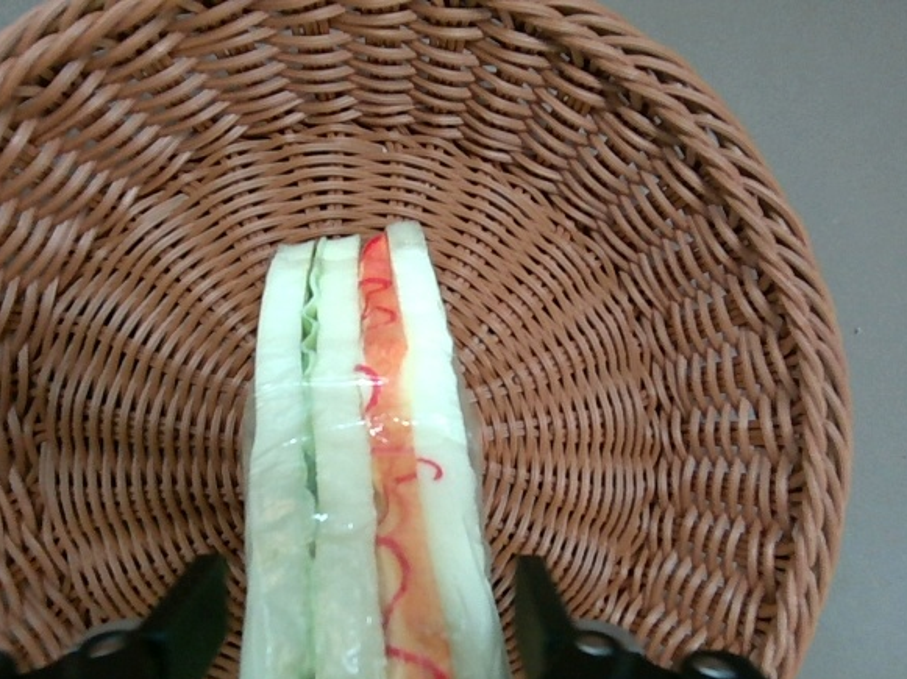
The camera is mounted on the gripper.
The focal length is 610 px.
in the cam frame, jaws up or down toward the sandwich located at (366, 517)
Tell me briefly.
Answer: Up from the camera's view.
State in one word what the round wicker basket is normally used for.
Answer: Storage
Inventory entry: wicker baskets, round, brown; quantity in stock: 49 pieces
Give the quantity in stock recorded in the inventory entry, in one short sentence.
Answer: The quantity in stock is 49 pieces.
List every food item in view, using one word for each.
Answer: Sandwich
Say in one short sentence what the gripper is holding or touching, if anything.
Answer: The gripper doesn't appear to be holding or touching anything.
